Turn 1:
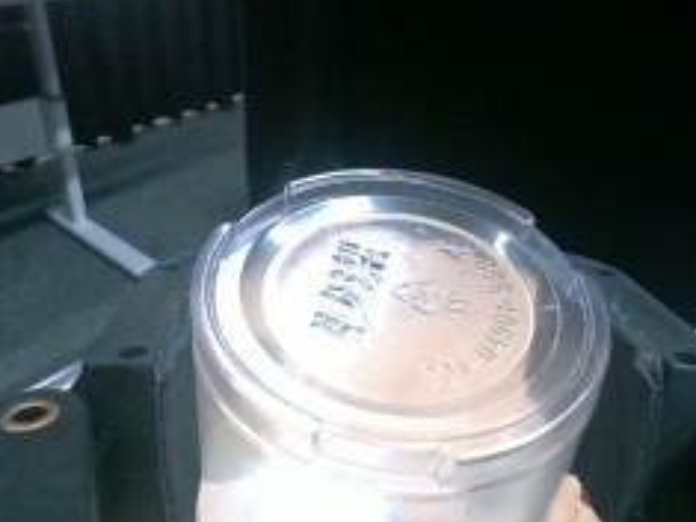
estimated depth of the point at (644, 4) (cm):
98.6
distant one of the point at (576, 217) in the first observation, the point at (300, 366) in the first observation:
point at (576, 217) in the first observation
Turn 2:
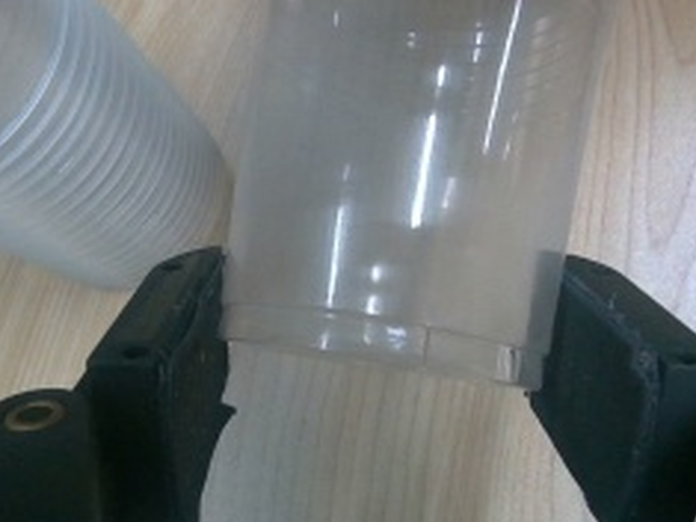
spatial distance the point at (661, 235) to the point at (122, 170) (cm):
15.0
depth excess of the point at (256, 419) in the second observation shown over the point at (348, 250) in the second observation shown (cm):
10.4
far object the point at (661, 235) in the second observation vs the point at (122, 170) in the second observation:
point at (661, 235) in the second observation
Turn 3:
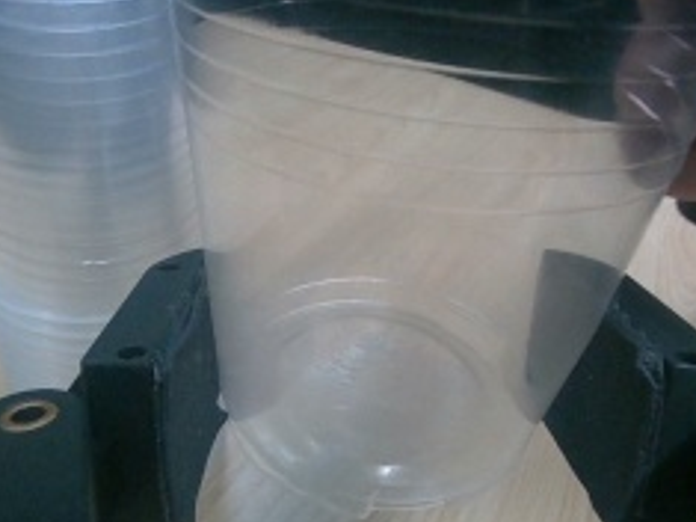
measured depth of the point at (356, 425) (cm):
8.8
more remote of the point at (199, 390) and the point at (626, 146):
point at (199, 390)
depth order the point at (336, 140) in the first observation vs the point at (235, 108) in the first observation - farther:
point at (235, 108) in the first observation
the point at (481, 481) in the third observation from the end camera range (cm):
7.2
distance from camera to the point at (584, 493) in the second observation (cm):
8.8
